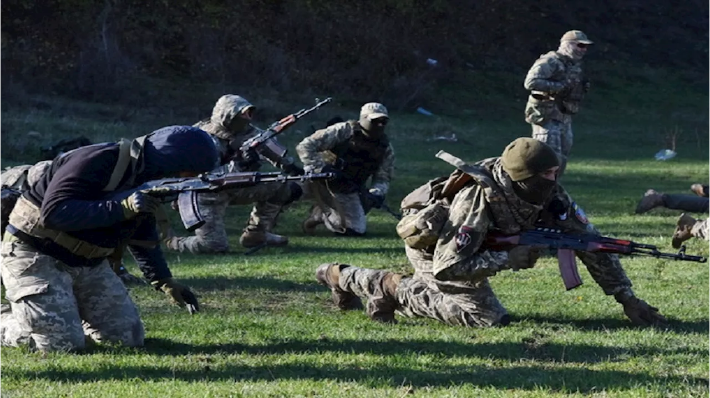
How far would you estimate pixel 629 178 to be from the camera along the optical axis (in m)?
21.9

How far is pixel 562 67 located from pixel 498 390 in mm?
9871

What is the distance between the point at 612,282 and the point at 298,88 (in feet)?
77.6

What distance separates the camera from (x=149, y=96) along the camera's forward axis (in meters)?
28.5

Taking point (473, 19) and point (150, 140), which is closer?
point (150, 140)

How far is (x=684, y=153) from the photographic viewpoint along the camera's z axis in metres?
26.3

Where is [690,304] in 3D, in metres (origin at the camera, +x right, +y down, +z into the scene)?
(2.58, 0.81, 9.82)

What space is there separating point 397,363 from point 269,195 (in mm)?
6982

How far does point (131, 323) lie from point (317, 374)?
144 cm

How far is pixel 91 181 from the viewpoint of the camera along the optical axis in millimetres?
7223

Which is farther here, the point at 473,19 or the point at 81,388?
the point at 473,19

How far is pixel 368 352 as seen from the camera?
7746 mm

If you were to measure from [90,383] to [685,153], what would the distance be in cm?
2110

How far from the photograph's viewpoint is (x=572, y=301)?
33.0 ft

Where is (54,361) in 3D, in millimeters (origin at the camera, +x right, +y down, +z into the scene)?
(-1727, 934, 7332)

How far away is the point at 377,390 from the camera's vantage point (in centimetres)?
659

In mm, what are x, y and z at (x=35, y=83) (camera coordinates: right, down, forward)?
(-7102, -2561, 28422)

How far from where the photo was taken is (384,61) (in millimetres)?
33906

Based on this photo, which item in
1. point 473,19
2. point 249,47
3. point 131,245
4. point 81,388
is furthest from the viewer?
point 473,19

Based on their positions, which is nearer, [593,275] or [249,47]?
[593,275]

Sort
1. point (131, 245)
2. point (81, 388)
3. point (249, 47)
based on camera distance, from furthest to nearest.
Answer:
point (249, 47)
point (131, 245)
point (81, 388)

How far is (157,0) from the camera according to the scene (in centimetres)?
3416

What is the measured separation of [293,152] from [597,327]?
14.0m
